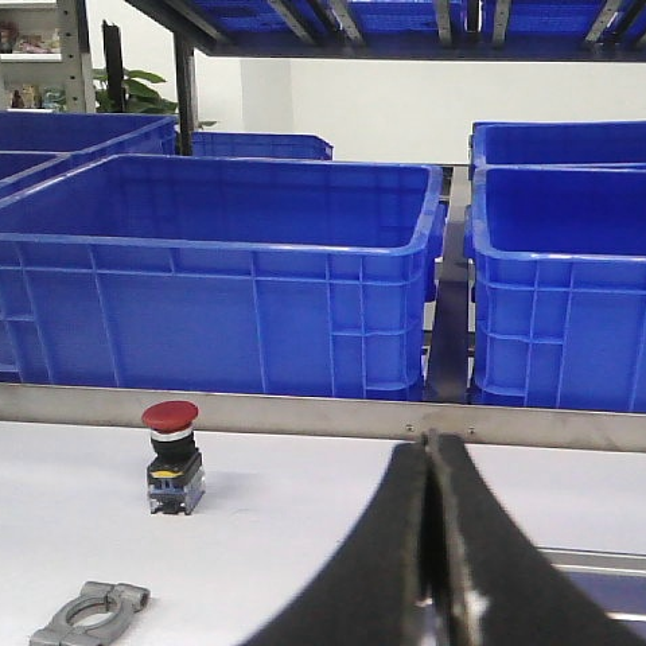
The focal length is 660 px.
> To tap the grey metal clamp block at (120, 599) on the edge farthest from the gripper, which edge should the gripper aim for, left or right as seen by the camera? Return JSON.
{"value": "left"}
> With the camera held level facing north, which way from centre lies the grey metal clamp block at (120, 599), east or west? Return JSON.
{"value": "west"}
